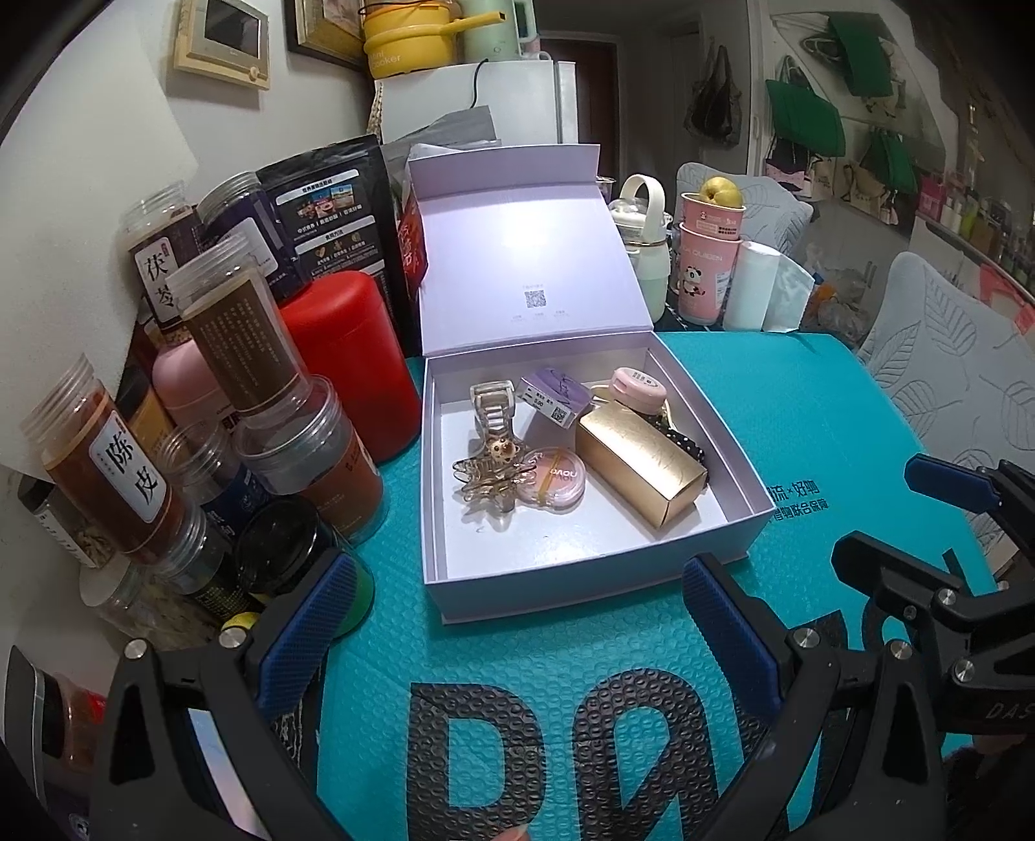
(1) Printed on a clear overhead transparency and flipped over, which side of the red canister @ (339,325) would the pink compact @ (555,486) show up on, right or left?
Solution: Left
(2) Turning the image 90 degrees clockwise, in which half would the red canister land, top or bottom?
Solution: Top
